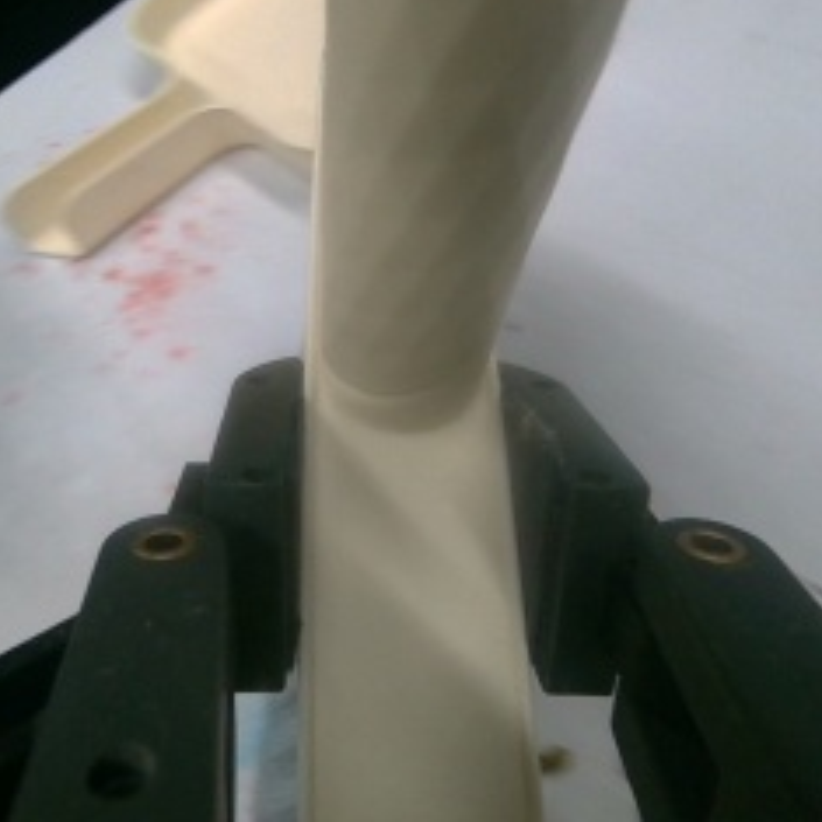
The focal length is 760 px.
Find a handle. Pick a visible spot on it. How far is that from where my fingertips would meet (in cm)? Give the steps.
Where the fingertips would meet: pixel (390, 460), depth: about 11.2 cm
Handle: pixel (68, 211), depth: about 25.2 cm
Ahead = object depth - fingertip depth = 25.2 - 11.2 = 14.0 cm
Right of the fingertips: about -9.6 cm
Down from the fingertips: about -7.3 cm
Total distance = sqrt(ahead^2 + right^2 + down^2) = sqrt(14.0^2 + (-9.6)^2 + (-7.3)^2) = 18.5 cm
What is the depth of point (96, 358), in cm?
23.7
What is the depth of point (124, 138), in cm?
26.7
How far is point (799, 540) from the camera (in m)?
0.146
